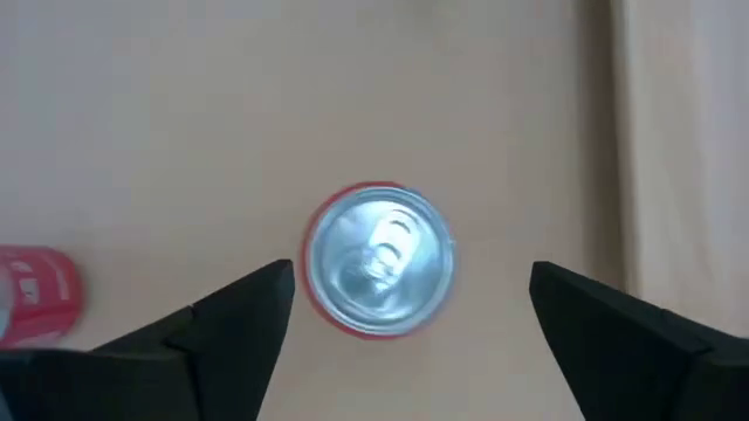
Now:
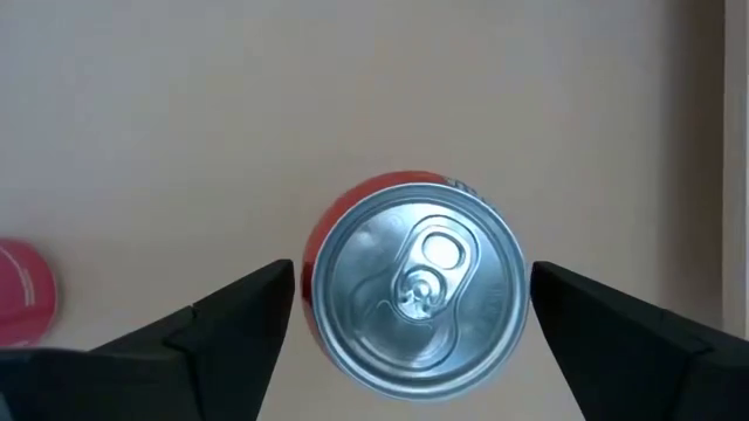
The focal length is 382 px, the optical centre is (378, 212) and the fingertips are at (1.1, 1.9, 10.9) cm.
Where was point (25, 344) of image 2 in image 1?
[55, 335]
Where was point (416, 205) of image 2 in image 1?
[380, 202]
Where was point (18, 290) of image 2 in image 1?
[54, 287]
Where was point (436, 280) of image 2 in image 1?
[394, 255]
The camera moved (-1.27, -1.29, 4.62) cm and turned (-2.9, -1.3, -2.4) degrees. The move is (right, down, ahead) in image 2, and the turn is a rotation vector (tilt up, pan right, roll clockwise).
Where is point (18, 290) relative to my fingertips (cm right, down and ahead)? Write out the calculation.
In image 1: (54, 287)
Lens distortion: small
Without the rotation = (54, 287) rotated by (2.9, 1.3, 2.4) degrees = (69, 253)
Disparity in x = 69 - 18 = 51 px
Pixels from centre = 69 - 378 = -309 px
Depth = (focal length * move right - pixels from centre * move ahead) / disparity = (382 * (-1.27) - (-309) * 4.62) / 51 = (-485.14 - (-1427.58)) / 51 = 942.44 / 51 = 18.5 cm
Right of the camera ≈ -17.7 cm
Down from the camera ≈ 3.9 cm
Offset = (right, down, depth) - fingertips = (-17.7, 3.9, 18.5) - (1.1, 1.9, 10.9) = (-18.8, 2.0, 7.6) cm
Is that point where the fingertips would close? no
